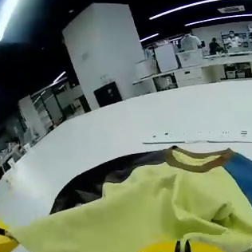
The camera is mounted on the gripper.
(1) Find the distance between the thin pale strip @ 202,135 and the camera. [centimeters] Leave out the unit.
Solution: 36.0
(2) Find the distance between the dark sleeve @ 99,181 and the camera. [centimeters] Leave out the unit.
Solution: 34.6
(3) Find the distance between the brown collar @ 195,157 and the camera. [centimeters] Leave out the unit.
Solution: 29.0
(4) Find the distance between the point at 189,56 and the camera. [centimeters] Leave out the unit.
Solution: 199.1
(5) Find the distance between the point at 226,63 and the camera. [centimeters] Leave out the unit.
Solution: 173.9
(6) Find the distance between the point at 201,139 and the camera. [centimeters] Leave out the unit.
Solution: 34.7
